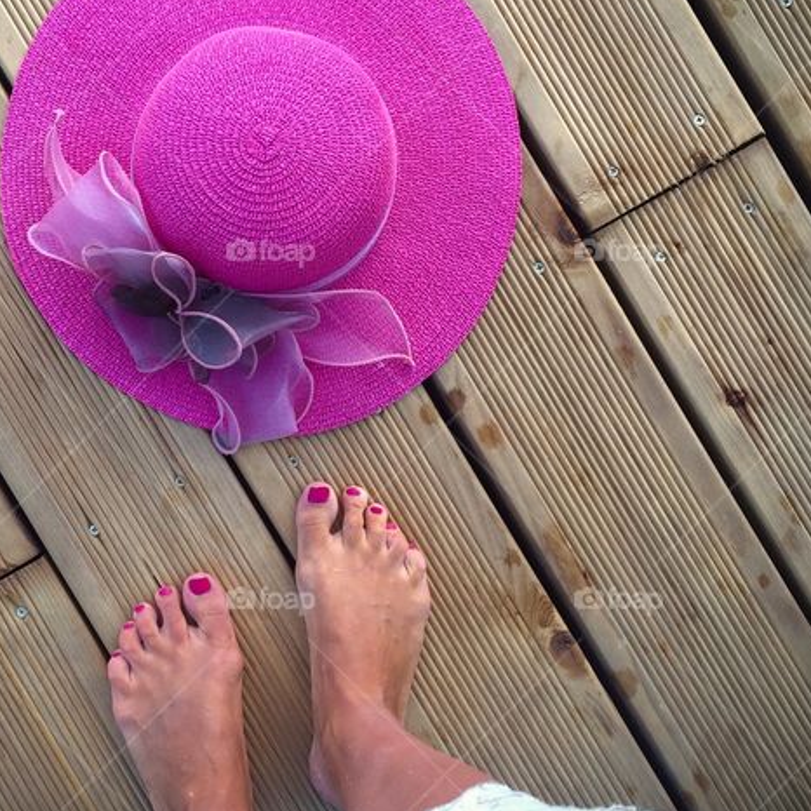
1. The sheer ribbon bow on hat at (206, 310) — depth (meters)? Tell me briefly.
Looks like 0.942 m.
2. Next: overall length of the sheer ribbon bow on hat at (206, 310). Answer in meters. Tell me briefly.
0.293 m or so.
